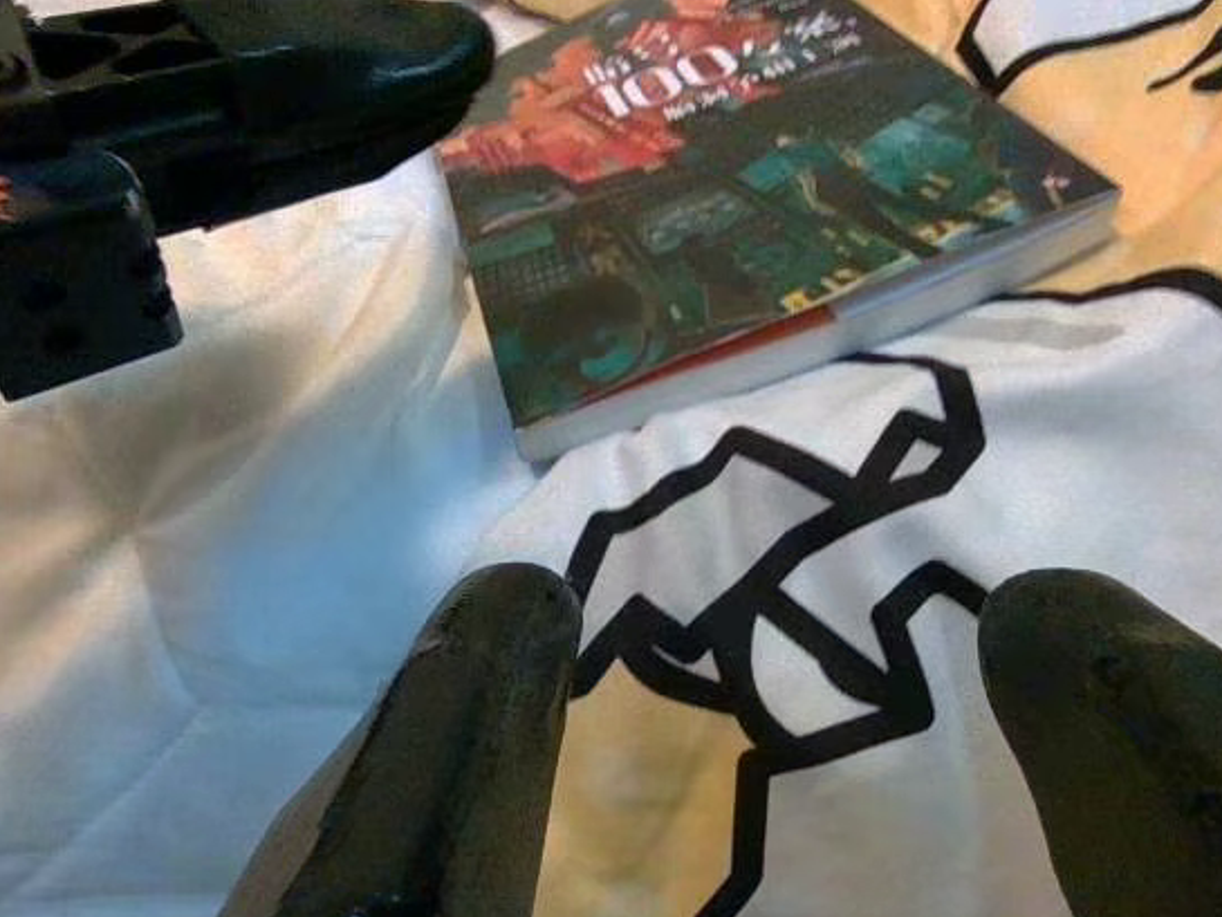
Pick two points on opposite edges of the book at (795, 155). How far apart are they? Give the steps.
True size: about 13.8 cm
Endpoints: (469, 268), (980, 92)
Size in pixels = sqrt((980 - 469)^2 + (268 - 92)^2) = 540 px
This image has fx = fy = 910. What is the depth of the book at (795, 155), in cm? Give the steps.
Depth = focal length * true size / size in pixels = 910 * 13.8 / 540 = 23.3 cm
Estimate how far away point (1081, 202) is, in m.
0.194
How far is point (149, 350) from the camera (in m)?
0.137
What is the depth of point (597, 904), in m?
0.166
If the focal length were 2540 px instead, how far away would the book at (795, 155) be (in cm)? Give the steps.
Depth = focal length * true size / size in pixels = 2540 * 13.8 / 540 = 64.9 cm
